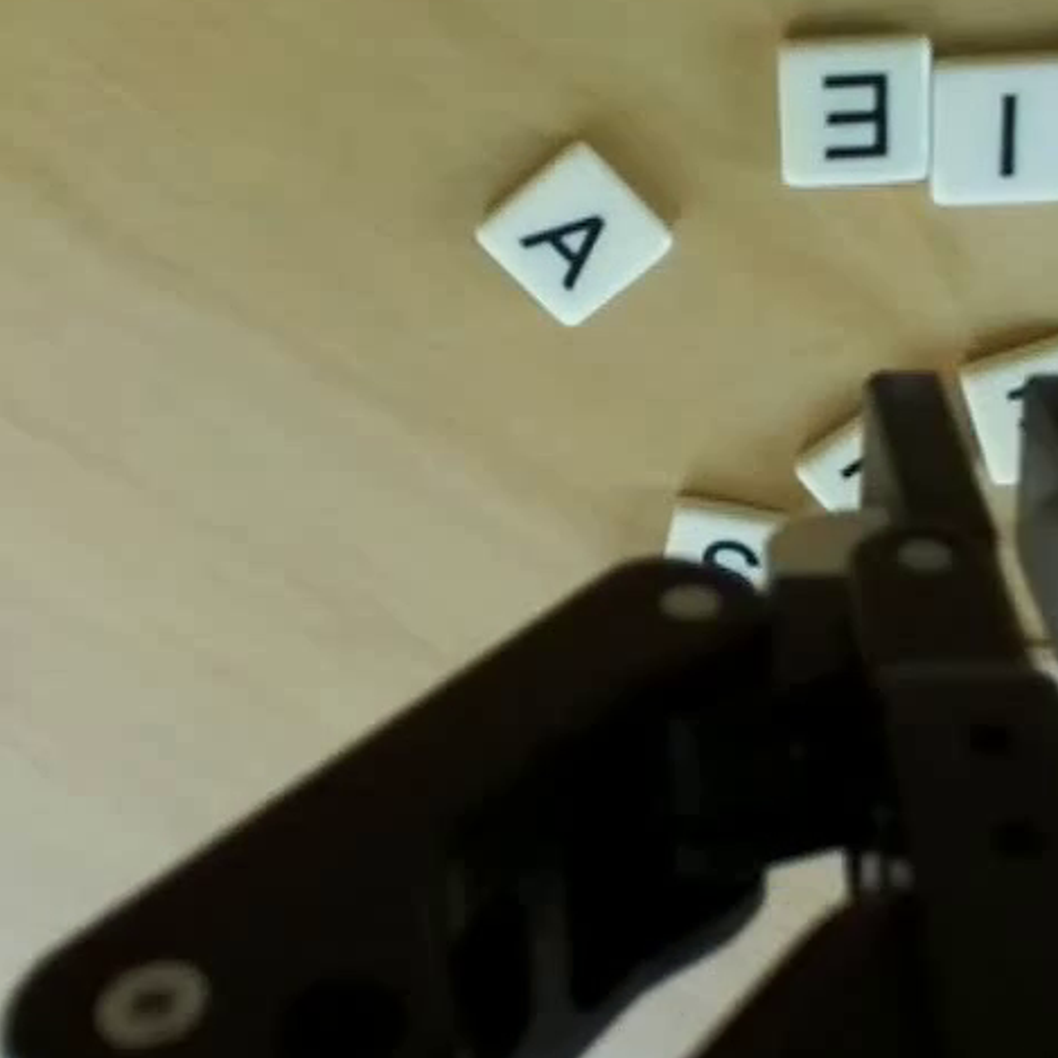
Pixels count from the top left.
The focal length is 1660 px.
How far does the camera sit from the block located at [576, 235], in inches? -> 8.4
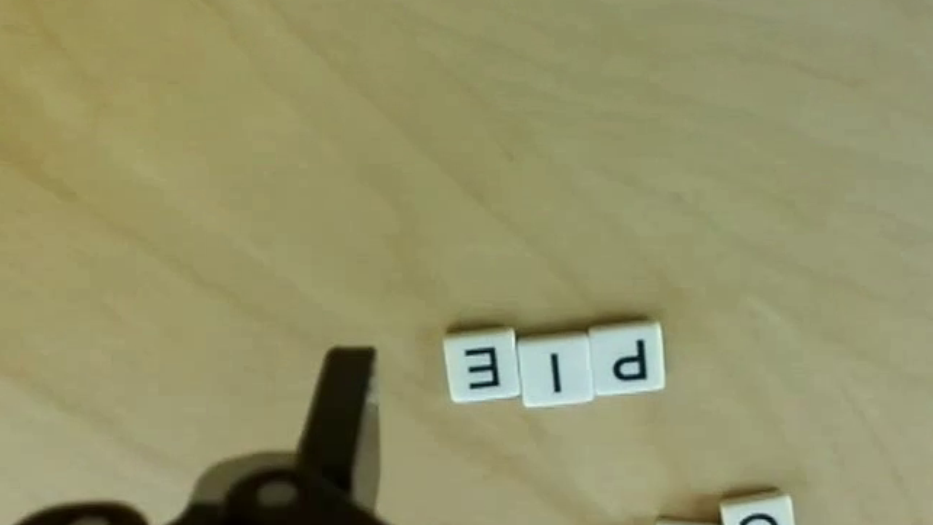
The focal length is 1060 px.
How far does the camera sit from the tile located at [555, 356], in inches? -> 10.9
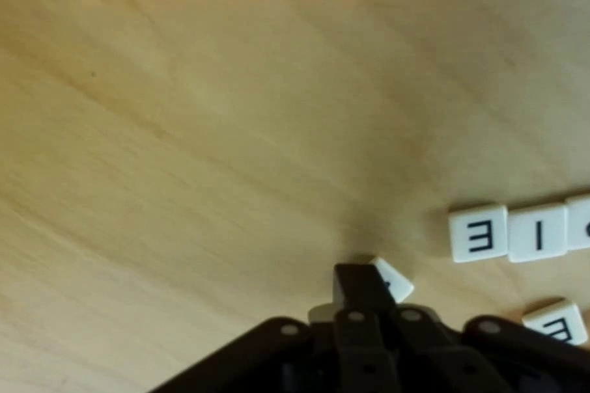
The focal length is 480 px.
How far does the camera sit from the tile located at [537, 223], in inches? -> 6.3
